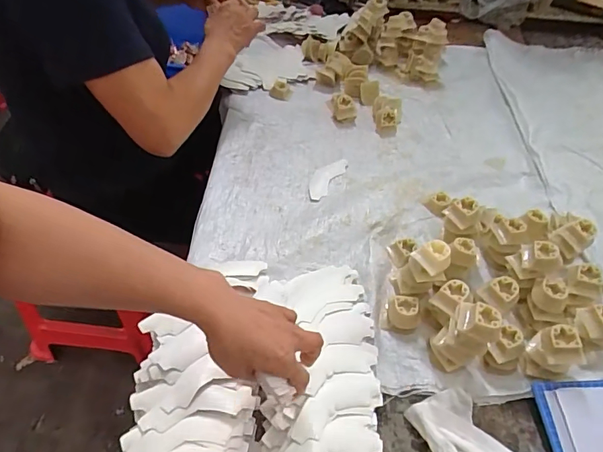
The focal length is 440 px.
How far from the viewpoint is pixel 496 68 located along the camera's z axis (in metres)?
1.110

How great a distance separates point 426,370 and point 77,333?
90.3cm

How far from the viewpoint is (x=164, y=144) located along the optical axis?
0.657 metres

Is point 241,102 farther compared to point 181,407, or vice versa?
point 241,102

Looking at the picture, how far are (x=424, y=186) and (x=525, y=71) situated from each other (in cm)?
58.2

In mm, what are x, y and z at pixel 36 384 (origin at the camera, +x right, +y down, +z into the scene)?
(-695, 415, 1173)

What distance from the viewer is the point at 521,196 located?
0.796m

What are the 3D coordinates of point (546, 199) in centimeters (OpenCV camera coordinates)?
(43.1, -4.6, 77.8)

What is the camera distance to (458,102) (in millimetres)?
1028

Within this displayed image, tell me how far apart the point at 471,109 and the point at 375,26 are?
30.4cm

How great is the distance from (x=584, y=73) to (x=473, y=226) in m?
0.817

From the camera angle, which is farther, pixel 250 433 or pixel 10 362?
pixel 10 362

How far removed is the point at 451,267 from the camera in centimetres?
61.0

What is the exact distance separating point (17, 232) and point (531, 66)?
4.043 ft

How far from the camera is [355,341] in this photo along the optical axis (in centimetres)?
55.6

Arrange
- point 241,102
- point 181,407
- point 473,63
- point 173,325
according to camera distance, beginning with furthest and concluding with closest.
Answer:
point 473,63, point 241,102, point 173,325, point 181,407

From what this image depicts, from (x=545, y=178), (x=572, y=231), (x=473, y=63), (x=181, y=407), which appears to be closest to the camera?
(x=181, y=407)

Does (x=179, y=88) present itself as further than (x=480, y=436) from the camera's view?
Yes

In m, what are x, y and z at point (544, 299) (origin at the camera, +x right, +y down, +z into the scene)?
(0.315, 0.095, 0.572)

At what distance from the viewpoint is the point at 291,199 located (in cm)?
74.7

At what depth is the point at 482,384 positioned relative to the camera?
21.54 inches

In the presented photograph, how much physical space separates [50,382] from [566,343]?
1206 millimetres

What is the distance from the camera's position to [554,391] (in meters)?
0.523
